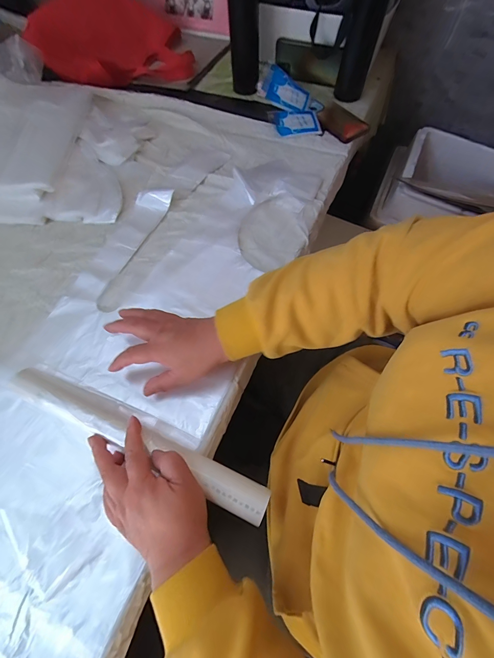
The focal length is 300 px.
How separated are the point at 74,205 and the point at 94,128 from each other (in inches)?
7.73

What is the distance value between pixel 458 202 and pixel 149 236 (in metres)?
0.70

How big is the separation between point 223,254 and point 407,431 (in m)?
0.38

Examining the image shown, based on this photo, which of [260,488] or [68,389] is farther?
[68,389]

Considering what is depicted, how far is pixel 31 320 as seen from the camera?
46.1 centimetres

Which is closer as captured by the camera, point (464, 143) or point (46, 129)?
point (46, 129)

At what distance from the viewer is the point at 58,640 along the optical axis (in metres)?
0.31

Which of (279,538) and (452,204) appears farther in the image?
(452,204)

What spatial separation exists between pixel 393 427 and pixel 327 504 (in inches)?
4.04

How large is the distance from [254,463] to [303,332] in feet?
1.30

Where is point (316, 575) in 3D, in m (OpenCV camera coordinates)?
(0.059, 0.209, 0.255)

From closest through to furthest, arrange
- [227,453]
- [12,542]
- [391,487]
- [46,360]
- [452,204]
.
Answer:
[391,487], [12,542], [46,360], [227,453], [452,204]

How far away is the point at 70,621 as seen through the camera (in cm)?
31.1

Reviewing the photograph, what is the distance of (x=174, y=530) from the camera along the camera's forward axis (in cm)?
28.9

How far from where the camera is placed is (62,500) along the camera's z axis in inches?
14.19

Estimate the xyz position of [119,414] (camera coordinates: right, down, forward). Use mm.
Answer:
(-161, 108, 383)

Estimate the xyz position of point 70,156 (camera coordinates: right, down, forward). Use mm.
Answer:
(-341, -334, 582)

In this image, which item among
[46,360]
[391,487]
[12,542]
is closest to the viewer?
[391,487]

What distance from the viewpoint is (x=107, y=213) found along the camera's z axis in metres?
0.55

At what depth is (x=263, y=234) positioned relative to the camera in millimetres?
524

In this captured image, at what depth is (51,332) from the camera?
17.80 inches

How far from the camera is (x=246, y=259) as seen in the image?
0.50m
